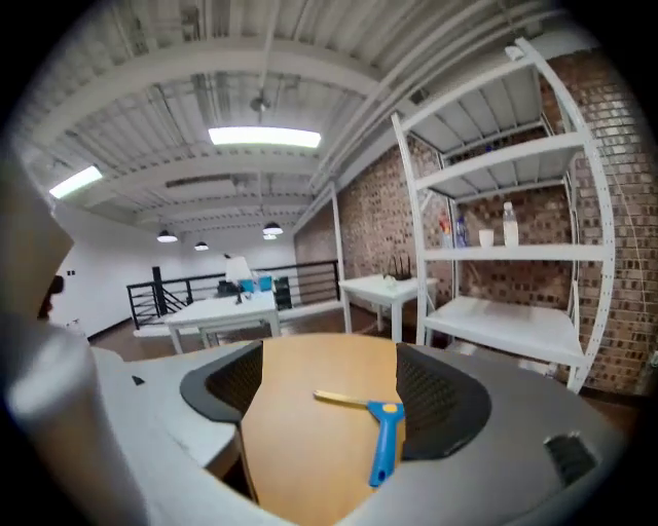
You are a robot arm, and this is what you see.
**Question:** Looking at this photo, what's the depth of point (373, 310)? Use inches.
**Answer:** The camera is 102.6 inches from point (373, 310).

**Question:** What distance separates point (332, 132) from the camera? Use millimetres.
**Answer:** 2078 millimetres.

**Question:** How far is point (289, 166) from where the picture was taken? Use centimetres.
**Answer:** Approximately 261.4 centimetres.

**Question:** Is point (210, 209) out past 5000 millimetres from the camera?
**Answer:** No.

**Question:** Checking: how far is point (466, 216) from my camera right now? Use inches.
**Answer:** The depth is 42.1 inches.

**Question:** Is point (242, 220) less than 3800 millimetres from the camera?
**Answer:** No.

